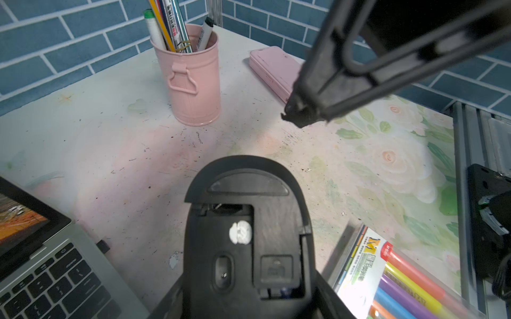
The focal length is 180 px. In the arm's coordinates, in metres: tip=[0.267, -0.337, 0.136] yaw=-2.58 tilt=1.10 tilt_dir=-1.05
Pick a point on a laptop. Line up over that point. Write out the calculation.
Laptop: pixel (61, 280)
Spot straight below the gripper: (250, 272)
Gap right in the image ≈ -0.185 m
Gap up in the image ≈ 0.006 m, ignoring height (the point only appears below the landing spot because of the viewpoint)
Image right, in the arm's axes = (cos(yaw), sin(yaw)) = (cos(-2.58), sin(-2.58)) = (-0.846, -0.533)
Image up, in the arm's axes = (-sin(yaw), cos(yaw)) = (0.533, -0.846)
Move = gap right · image right + gap up · image up = -0.185 · (-0.846, -0.533) + 0.006 · (0.533, -0.846) = (0.160, 0.094) m
Target = tip + move = (0.267, -0.337) + (0.160, 0.094) = (0.427, -0.243) m
Length of the move = √(0.160² + 0.094²) = 0.186 m
Lined up to begin with (within 0.02 m)? 0.186 ≥ 0.02, so no
